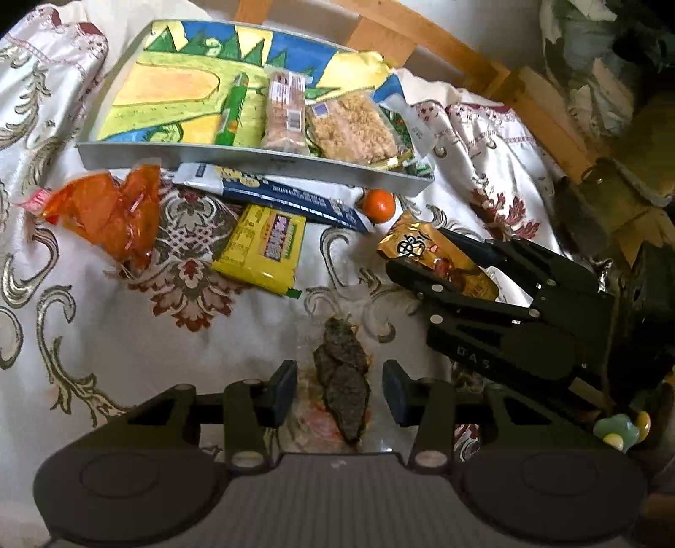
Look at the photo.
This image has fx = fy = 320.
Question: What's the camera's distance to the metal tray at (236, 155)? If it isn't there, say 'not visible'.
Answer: about 231 mm

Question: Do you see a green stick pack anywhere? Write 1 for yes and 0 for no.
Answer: 1

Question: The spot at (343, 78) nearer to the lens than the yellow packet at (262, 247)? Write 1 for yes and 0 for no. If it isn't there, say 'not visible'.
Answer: 0

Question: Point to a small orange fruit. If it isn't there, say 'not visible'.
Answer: (379, 205)

